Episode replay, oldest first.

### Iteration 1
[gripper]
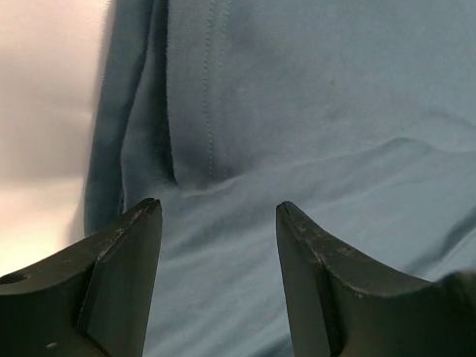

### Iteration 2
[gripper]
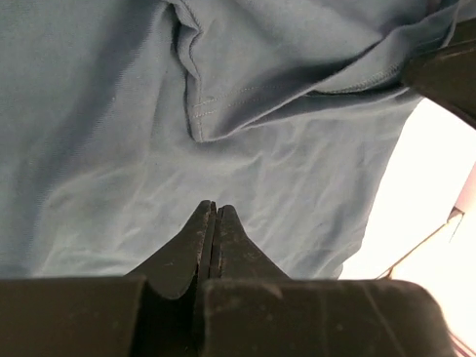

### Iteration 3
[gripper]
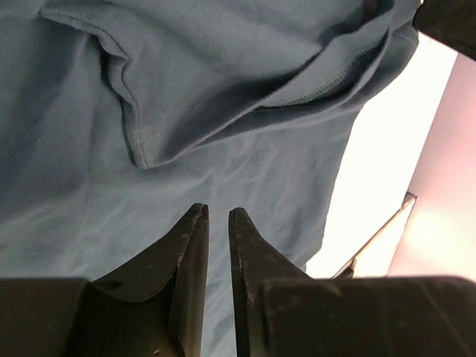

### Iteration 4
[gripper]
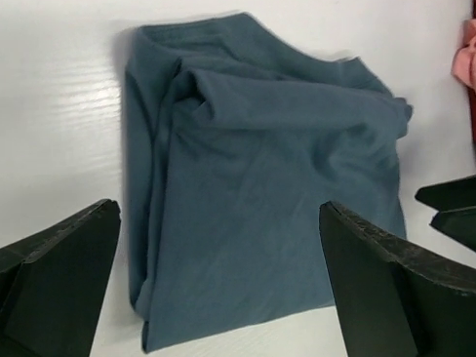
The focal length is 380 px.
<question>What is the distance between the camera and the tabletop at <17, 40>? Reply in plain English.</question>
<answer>Its depth is about 18.9cm.</answer>
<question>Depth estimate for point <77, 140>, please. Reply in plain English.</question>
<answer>About 21.3cm from the camera.</answer>
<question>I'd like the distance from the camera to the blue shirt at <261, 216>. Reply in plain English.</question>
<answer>Approximately 25.6cm.</answer>
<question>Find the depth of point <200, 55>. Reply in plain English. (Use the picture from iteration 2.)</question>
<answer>Close to 15.6cm.</answer>
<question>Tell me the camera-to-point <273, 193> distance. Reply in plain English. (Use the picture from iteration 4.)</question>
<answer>About 26.1cm.</answer>
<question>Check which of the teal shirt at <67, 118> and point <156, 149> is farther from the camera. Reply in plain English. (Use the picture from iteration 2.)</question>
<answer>Point <156, 149>, by depth.</answer>
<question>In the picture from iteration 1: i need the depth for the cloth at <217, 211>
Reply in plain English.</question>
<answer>The camera is 18.5cm from the cloth at <217, 211>.</answer>
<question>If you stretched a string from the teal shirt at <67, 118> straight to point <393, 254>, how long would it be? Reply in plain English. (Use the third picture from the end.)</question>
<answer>About 52.4cm, straight-line.</answer>
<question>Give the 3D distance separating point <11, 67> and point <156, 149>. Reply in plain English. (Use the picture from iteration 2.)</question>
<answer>The distance is about 6.8cm.</answer>
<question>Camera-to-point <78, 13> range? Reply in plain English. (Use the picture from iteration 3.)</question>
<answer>It's about 11.0cm away.</answer>
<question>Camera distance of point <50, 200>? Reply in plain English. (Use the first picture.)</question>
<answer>Looks like 14.9cm.</answer>
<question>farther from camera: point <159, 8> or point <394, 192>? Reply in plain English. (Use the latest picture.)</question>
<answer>point <394, 192></answer>
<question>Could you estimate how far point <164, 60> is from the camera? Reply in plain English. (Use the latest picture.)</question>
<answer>The depth is 21.3cm.</answer>
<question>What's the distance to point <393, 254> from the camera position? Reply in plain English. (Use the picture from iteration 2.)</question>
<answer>It's 55.7cm away.</answer>
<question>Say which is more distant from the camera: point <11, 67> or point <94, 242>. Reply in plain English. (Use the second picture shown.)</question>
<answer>The farther one is point <94, 242>.</answer>
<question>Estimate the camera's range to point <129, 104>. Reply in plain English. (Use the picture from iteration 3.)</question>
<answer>I'd estimate 15.3cm.</answer>
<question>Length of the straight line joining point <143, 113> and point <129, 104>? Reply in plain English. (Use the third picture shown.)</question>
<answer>About 0.7cm.</answer>
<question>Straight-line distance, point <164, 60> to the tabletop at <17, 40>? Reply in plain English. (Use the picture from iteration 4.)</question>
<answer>Somewhere around 7.4cm.</answer>
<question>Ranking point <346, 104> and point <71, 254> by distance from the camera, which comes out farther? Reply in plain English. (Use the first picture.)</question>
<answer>My answer is point <346, 104>.</answer>
